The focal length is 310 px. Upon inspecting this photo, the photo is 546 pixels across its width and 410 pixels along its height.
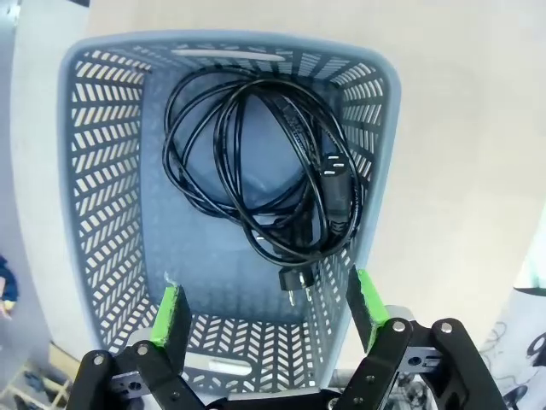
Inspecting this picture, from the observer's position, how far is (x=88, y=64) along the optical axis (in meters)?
0.181

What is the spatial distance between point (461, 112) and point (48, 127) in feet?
5.011

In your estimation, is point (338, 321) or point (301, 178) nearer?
point (338, 321)

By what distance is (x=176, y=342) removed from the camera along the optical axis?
0.353 ft

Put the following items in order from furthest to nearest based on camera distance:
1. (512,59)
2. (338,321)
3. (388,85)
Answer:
(512,59) → (338,321) → (388,85)

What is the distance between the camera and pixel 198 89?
0.280 meters

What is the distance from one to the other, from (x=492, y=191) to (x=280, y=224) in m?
0.256

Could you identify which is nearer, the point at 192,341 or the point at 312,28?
the point at 312,28

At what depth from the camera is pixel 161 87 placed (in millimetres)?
280

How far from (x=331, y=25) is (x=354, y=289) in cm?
24.5

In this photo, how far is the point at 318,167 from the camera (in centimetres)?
28.7

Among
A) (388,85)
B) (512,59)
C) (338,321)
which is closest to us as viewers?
(388,85)

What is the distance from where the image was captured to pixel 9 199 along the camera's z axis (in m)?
1.264

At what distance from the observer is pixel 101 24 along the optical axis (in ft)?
0.847

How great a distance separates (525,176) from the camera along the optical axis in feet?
0.967

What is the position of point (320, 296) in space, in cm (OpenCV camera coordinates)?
(4.7, 8.9, 30.6)

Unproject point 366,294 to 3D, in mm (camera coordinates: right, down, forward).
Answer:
(39, 36, 123)

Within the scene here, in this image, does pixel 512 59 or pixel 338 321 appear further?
pixel 512 59

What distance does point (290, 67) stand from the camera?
0.230 metres

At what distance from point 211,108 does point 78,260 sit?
18.5cm

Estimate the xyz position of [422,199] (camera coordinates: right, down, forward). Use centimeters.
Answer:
(16.1, -1.1, 31.1)

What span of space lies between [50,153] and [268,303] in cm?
136.6

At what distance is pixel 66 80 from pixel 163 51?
0.241 feet
